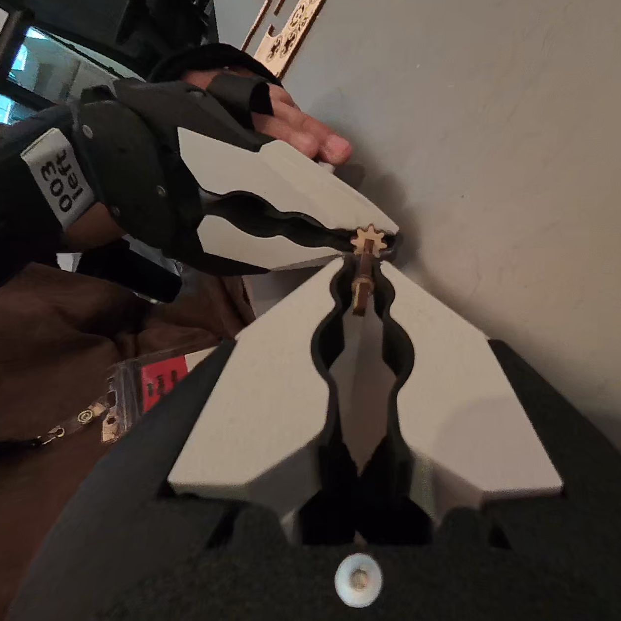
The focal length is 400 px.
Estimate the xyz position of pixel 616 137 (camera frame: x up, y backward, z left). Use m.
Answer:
(0.053, -0.110, -0.094)

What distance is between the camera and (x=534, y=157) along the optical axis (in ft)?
0.428

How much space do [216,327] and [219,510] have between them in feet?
0.978

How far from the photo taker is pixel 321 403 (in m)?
0.079

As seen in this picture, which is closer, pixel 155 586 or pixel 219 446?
pixel 155 586

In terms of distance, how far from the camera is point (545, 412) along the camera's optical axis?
0.233 ft

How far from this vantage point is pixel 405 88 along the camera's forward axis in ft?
0.656

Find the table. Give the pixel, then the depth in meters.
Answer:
(560, 138), 0.124 meters

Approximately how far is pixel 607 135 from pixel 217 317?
0.985 feet

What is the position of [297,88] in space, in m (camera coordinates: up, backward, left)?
(0.169, -0.305, 0.007)

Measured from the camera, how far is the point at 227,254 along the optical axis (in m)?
0.209

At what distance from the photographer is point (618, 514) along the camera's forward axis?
0.055 metres

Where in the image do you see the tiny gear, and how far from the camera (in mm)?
[374,239], 159 mm

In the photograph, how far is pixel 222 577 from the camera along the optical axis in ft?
0.172

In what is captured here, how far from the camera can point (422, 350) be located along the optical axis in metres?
0.090

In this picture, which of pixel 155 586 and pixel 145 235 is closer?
pixel 155 586

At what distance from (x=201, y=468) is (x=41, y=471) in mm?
292

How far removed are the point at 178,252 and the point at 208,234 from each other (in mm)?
28
